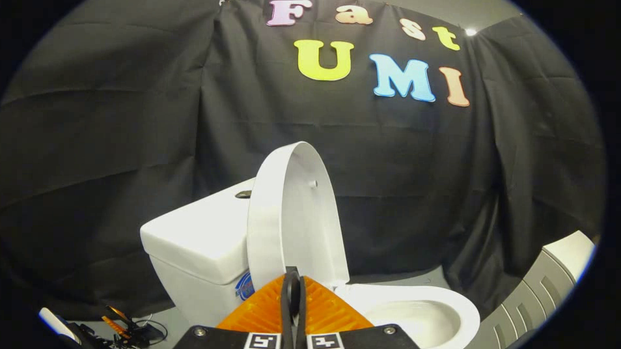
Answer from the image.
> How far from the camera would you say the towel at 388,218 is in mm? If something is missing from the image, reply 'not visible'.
not visible
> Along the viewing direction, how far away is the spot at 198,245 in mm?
147 mm
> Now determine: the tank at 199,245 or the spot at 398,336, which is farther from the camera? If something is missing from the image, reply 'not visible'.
the tank at 199,245
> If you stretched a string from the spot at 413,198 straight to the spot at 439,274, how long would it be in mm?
611 mm
